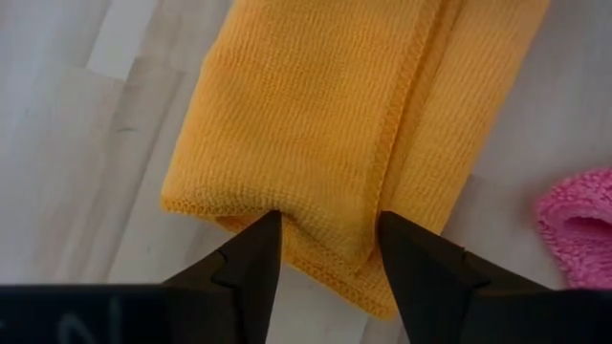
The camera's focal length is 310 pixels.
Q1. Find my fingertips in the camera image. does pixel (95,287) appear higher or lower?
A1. In the camera image, pixel (95,287) appears lower than the fingertips.

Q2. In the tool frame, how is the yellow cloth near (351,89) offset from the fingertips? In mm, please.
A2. Go 6 millimetres right, 46 millimetres up and 24 millimetres forward.

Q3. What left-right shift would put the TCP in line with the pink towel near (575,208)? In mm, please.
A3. For the pink towel near (575,208): 79 millimetres right.

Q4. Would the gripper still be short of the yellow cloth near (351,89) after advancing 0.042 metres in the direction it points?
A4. no

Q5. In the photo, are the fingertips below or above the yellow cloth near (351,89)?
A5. The fingertips appear below the yellow cloth near (351,89) in the photo.

